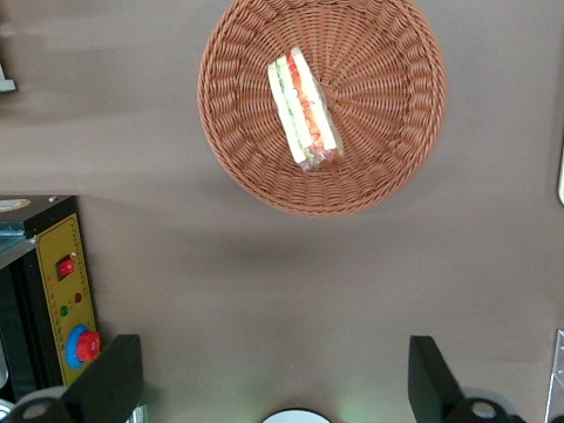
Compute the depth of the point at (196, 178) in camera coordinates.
0.640m

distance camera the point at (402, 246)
0.639m

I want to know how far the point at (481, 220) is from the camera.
0.615m

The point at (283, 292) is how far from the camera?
0.682m

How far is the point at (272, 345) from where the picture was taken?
0.712m

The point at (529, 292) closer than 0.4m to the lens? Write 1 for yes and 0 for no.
0

